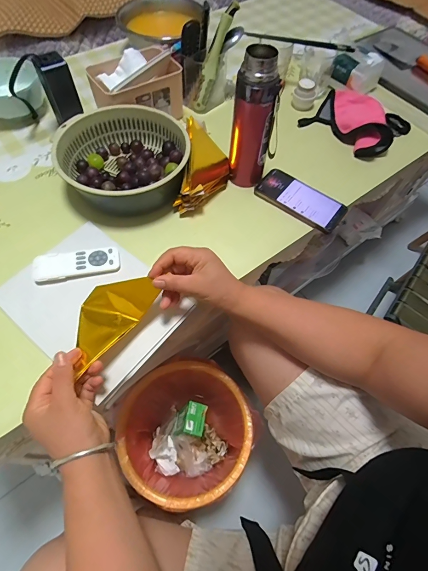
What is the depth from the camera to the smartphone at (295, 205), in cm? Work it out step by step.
Edge pixels: (261, 180), (339, 222)
Actual size across the line of sight ≈ 16.3 cm
Size in the image = √((339 - 261)² + (222 - 180)²) = 89 px
Focal length ≈ 320 px
Distance = focal length · actual size / size in the image = 320 · 16.3 / 89 = 58.6 cm
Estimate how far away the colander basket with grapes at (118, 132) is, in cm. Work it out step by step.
Edge pixels: (51, 151), (190, 151)
Actual size across the line of sight ≈ 25.0 cm
Size in the image = 190 - 51 = 139 px
Distance = focal length · actual size / size in the image = 320 · 25.0 / 139 = 57.6 cm
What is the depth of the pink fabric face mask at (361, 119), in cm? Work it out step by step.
Edge pixels: (328, 93), (407, 134)
Actual size across the line of sight ≈ 19.3 cm
Size in the image = √((407 - 328)² + (134 - 93)²) = 89 px
Distance = focal length · actual size / size in the image = 320 · 19.3 / 89 = 69.4 cm
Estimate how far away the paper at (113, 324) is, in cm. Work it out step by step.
Edge pixels: (74, 372), (160, 290)
Actual size across the line of sight ≈ 16.2 cm
Size in the image = √((160 - 74)² + (372 - 290)²) = 119 px
Distance = focal length · actual size / size in the image = 320 · 16.2 / 119 = 43.6 cm
